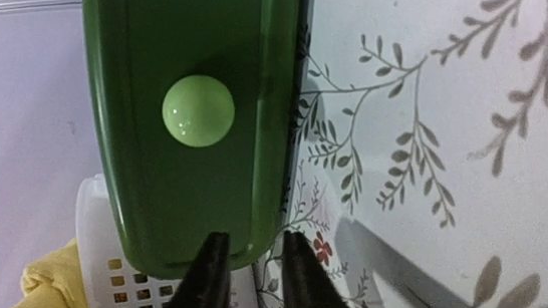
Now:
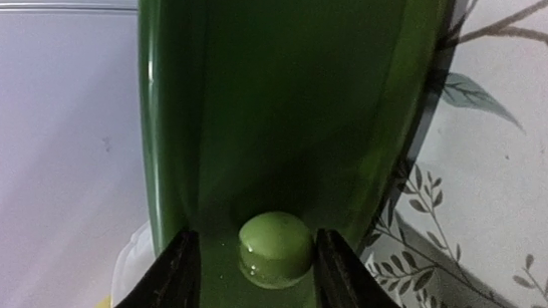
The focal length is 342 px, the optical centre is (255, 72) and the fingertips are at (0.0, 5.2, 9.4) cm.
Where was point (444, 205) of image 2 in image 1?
[312, 40]
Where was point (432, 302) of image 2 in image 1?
[323, 126]
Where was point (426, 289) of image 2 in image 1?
[317, 119]
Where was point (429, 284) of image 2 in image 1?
[318, 113]
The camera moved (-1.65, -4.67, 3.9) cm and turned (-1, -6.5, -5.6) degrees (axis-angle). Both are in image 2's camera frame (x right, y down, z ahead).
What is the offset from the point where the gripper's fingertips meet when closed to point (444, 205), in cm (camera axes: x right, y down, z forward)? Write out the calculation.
Match in image 1: (312, 40)
Lens distortion: too large to triangulate
Depth: about 7.9 cm
Right of the camera: about 5.1 cm
Down from the camera: about 3.6 cm
From the fingertips = (right, down, depth) - fingertips = (5.1, 3.6, 7.9) - (0.0, 5.2, 9.4) = (5.1, -1.6, -1.5) cm
Would closing now pinch that exact spot? no
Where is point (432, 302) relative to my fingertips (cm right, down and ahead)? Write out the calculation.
Match in image 1: (323, 126)
Lens distortion: too large to triangulate
Depth: about 7.5 cm
Right of the camera: about 5.1 cm
Down from the camera: about 6.7 cm
From the fingertips = (right, down, depth) - fingertips = (5.1, 6.7, 7.5) - (0.0, 5.2, 9.4) = (5.1, 1.5, -1.9) cm
Would closing now pinch that exact spot? no
